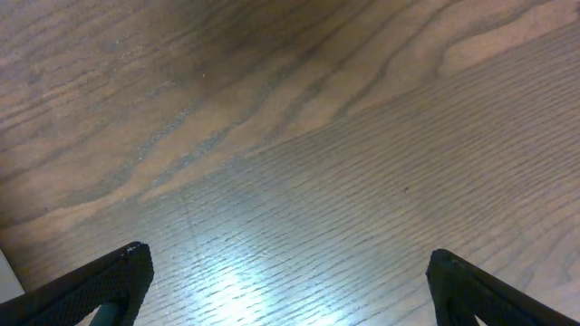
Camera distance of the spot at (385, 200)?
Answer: That's 20.7 cm.
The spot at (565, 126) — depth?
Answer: I'd say 20.7 cm.
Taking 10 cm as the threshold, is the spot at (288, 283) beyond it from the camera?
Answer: Yes
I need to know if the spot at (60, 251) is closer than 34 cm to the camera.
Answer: Yes
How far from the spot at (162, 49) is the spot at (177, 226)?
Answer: approx 11.9 cm
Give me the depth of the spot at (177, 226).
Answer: I'd say 20.2 cm.
